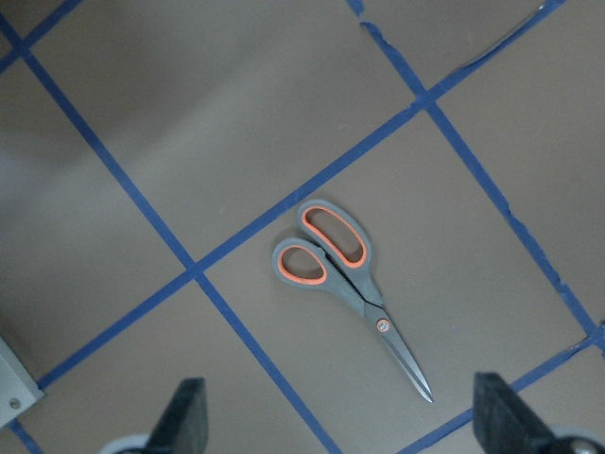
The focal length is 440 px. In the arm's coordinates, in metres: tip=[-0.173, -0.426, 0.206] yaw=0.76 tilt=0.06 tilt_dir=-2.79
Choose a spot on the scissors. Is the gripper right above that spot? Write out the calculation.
Scissors: pixel (340, 274)
Where the gripper would land: (335, 279)
Gap right in the image ≈ 0.004 m
Gap up in the image ≈ 0.003 m
Image right, in the arm's axes = (cos(yaw), sin(yaw)) = (cos(0.76), sin(0.76)) = (0.725, 0.689)
Image up, in the arm's axes = (-sin(yaw), cos(yaw)) = (-0.689, 0.725)
Move = gap right * image right + gap up * image up = 0.004 * (0.725, 0.689) + 0.003 * (-0.689, 0.725) = (0.001, 0.005) m
New position = tip + move = (-0.173, -0.426) + (0.001, 0.005) = (-0.172, -0.421) m
Distance to move = sqrt(0.001^2 + 0.005^2) = 0.005 m
Lined up (within 0.02 m)? 0.005 < 0.02, so yes
